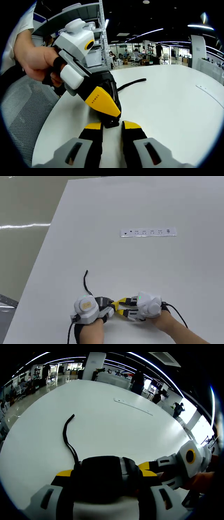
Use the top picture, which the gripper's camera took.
the case located at x=101, y=96 camera depth (centimeters):
8.9
the surface at x=164, y=48 observed depth (centimeters):
447.2
the surface at x=94, y=39 range from camera (centimeters):
13.3
3D dist the case located at x=101, y=96 to the surface at x=164, y=48 (centimeters):
688.3
estimated depth of the surface at x=122, y=52 (centimeters):
550.2
the surface at x=131, y=98 vs the surface at x=151, y=107 closest:
surface at x=151, y=107
